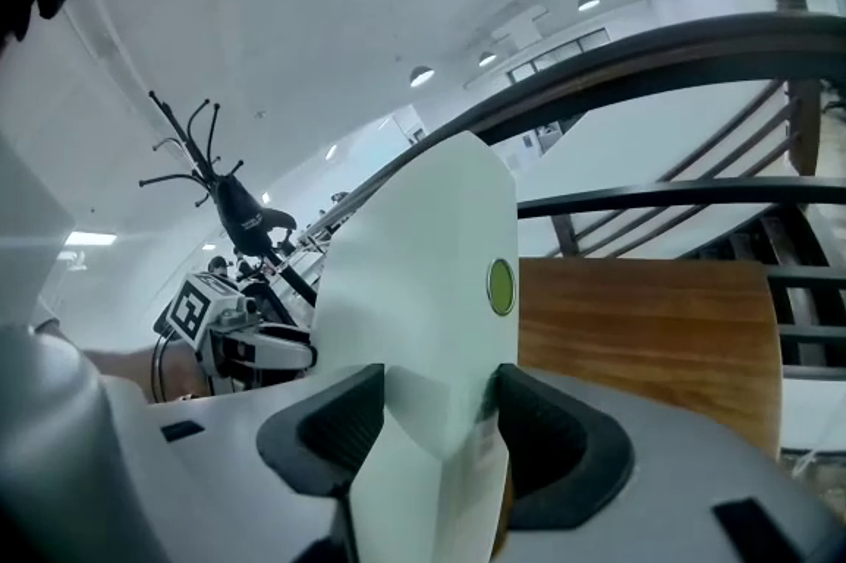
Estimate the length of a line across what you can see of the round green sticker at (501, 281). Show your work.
Real size ≈ 2.6 cm
Opposite edges: (501, 258), (501, 315)
Size in the image = 315 - 258 = 57 px
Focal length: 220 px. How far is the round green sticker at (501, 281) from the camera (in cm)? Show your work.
Distance = focal length · real size / size in the image = 220 · 2.6 / 57 = 10.0 cm
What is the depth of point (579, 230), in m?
1.876
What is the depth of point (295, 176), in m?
4.172
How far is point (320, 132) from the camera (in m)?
3.703
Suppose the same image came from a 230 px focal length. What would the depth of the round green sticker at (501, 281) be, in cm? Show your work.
Distance = focal length · real size / size in the image = 230 · 2.6 / 57 = 10.5 cm
